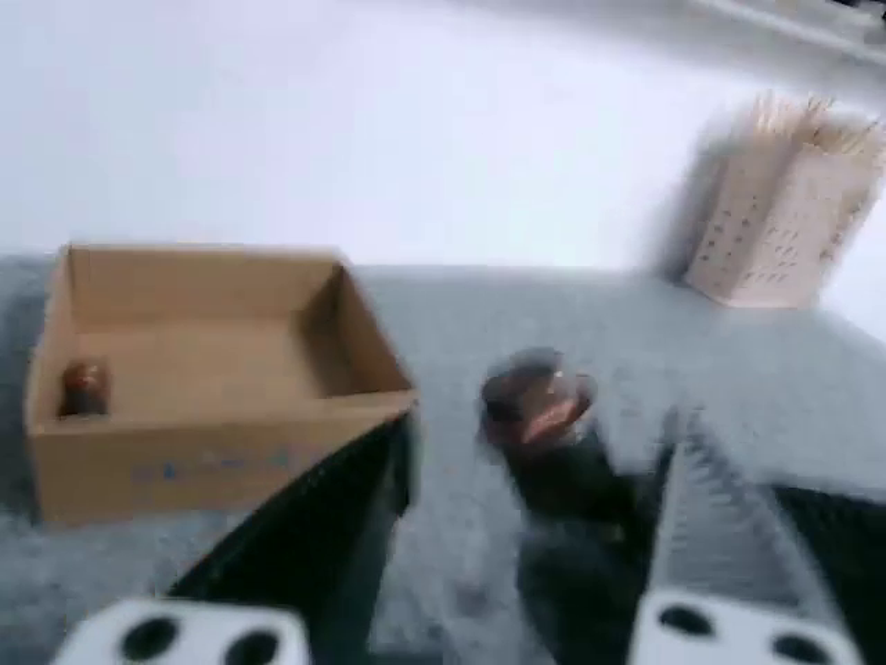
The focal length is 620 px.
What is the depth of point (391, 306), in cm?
50.4
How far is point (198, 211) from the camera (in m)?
0.475
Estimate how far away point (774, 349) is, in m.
0.596
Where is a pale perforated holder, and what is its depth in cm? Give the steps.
Location: (774, 207)
Edge pixels: (748, 307), (826, 118)
Span in pixels = √((826 − 748)² + (307 − 118)²) = 204 px
Actual span ≈ 20.1 cm
Depth = focal length × actual span / span in pixels = 620 × 20.1 / 204 = 61.1 cm
